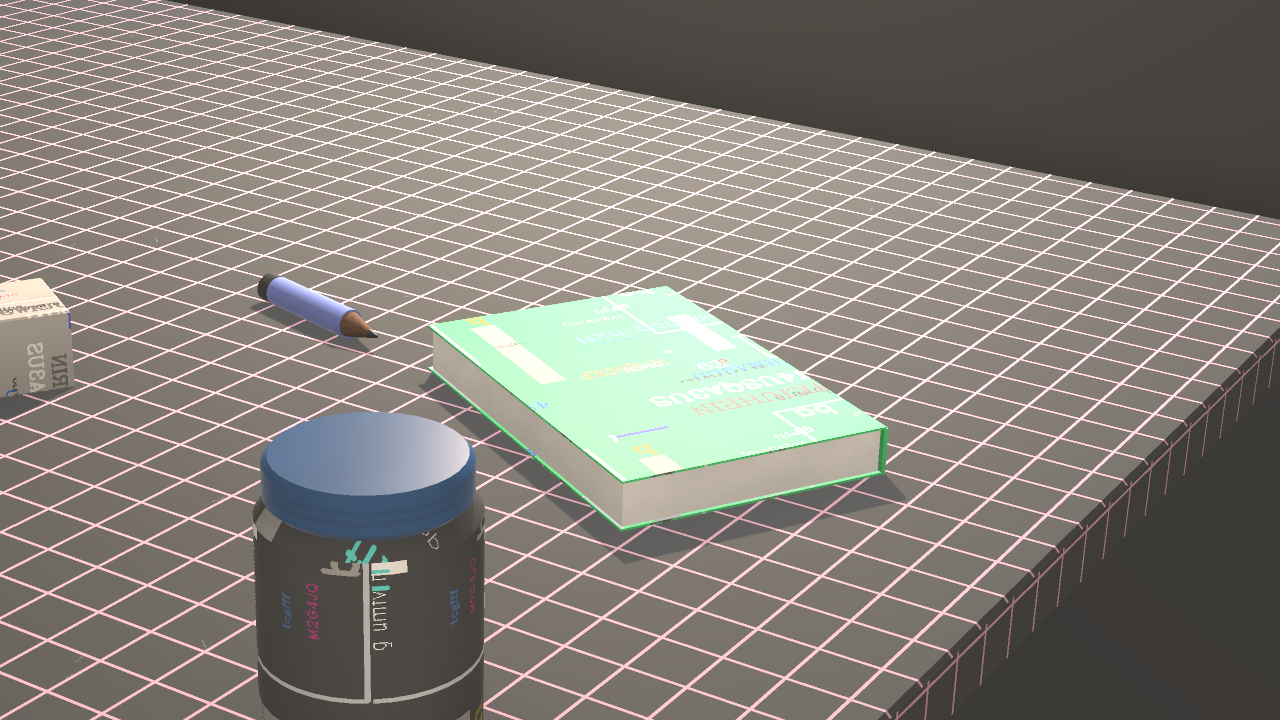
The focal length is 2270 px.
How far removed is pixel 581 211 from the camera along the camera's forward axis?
125.2 cm

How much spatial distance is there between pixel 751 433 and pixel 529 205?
0.368m

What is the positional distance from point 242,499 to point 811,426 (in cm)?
23.3

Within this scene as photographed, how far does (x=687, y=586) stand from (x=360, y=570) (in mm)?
199

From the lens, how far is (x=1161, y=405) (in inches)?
40.27

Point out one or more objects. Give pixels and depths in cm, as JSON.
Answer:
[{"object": "marker", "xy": [313, 307], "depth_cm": 107.2}, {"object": "jar", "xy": [369, 572], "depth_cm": 67.7}]

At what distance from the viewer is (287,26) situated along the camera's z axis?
1616mm

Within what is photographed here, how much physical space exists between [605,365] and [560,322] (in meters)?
0.054

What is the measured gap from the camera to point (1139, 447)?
979 mm

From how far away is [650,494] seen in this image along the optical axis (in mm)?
890

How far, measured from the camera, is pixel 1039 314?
1.126 metres

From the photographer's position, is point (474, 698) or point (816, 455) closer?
point (474, 698)

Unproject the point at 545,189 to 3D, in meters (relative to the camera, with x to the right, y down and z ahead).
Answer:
(-0.054, -0.097, 1.286)

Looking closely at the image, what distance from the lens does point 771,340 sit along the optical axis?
3.548 ft

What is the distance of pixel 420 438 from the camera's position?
28.02 inches

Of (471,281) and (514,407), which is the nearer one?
(514,407)

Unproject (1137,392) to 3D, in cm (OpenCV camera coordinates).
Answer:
(22.7, 1.5, 103.6)

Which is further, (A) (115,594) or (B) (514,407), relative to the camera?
(B) (514,407)
